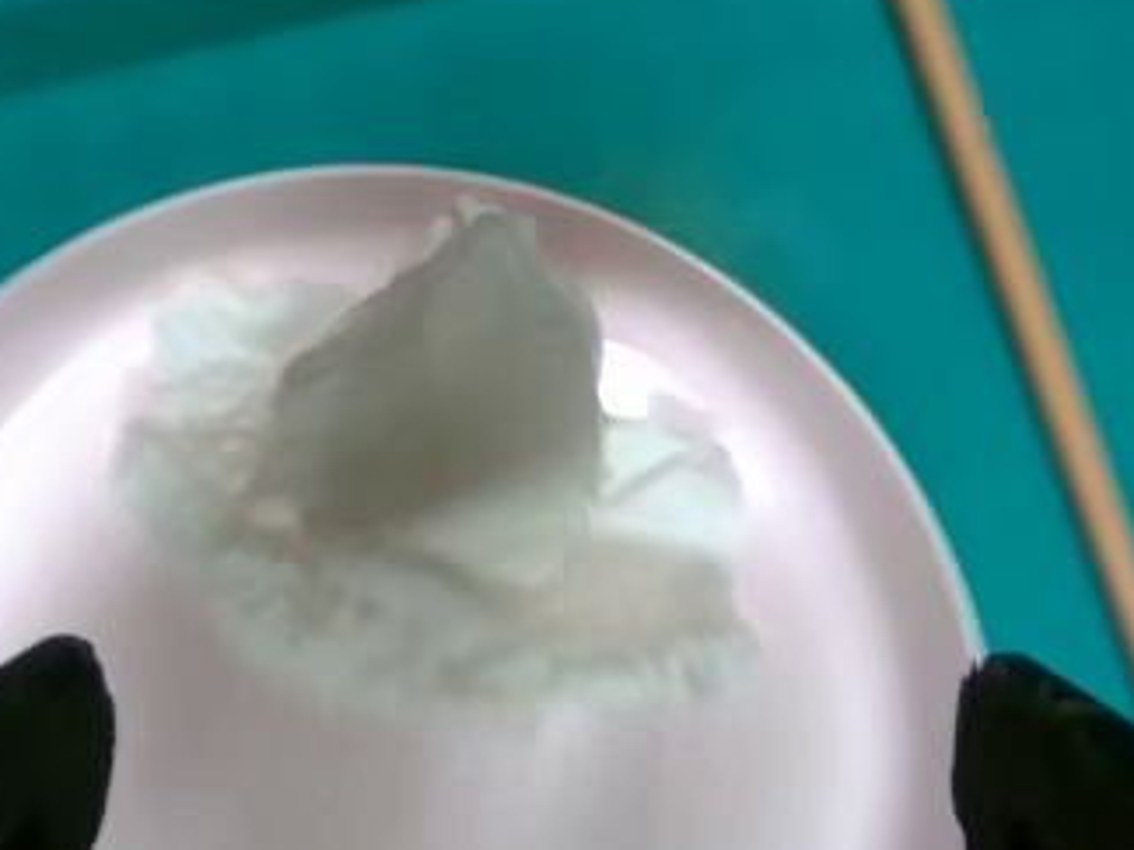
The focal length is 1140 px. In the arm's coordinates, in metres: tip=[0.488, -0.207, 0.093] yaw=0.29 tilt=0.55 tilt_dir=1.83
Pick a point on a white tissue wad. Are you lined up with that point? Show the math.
White tissue wad: at (460, 596)
Spot straight below the gripper: (520, 565)
Gap right in the picture ≈ -0.010 m
Gap up in the picture ≈ -0.004 m
Picture right, in the arm's axes = (cos(yaw), sin(yaw)) = (cos(0.29), sin(0.29)) = (0.958, 0.286)
Picture up, in the arm's axes = (-sin(yaw), cos(yaw)) = (-0.286, 0.958)
Move = gap right · picture right + gap up · picture up = -0.010 · (0.958, 0.286) + (-0.004) · (-0.286, 0.958) = (-0.008, -0.007) m
New position = tip + move = (0.488, -0.207) + (-0.008, -0.007) = (0.480, -0.214) m
Distance to move = √((-0.008)² + (-0.007)²) = 0.011 m
Lined up (within 0.02 m)? 0.011 < 0.02, so yes
